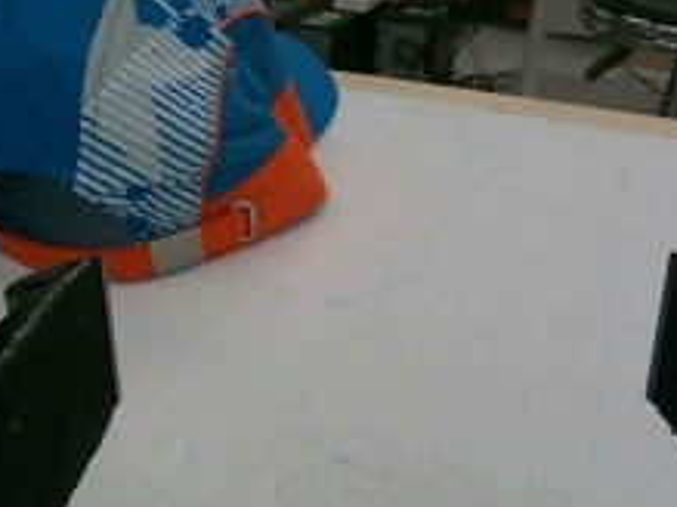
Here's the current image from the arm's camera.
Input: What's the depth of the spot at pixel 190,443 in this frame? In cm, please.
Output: 19.1
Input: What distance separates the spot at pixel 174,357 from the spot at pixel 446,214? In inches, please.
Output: 5.4
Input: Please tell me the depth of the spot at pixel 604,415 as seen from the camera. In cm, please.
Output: 20.3
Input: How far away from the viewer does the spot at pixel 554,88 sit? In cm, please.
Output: 216.0
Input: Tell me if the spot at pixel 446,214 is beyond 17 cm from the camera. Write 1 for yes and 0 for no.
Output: 1
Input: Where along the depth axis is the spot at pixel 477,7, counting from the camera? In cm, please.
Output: 267.8
